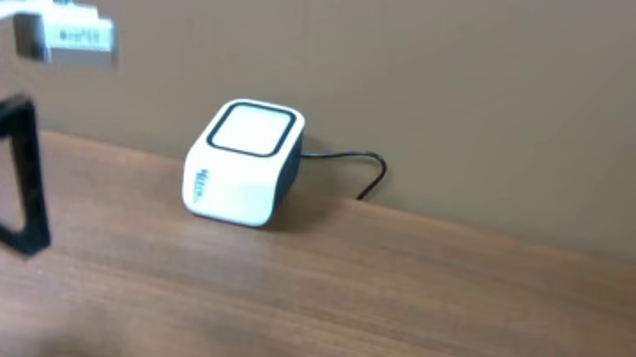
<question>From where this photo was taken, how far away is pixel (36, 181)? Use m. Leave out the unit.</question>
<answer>0.300</answer>
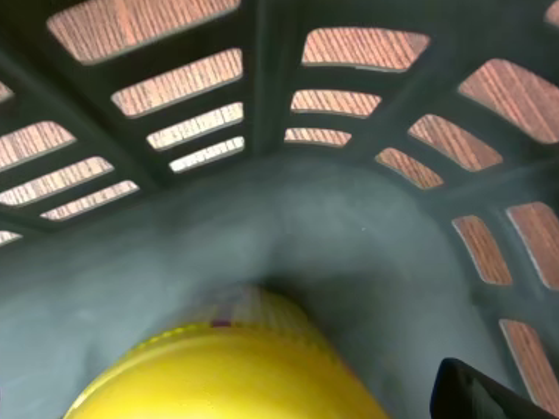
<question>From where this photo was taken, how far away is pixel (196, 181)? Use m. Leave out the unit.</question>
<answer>0.141</answer>
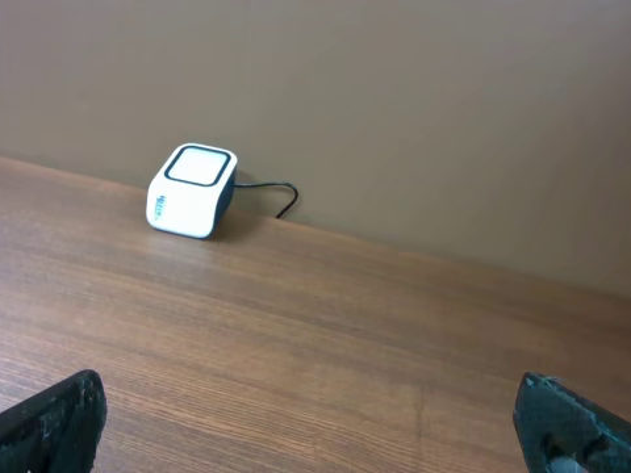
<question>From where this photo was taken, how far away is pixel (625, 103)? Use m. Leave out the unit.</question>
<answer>0.535</answer>
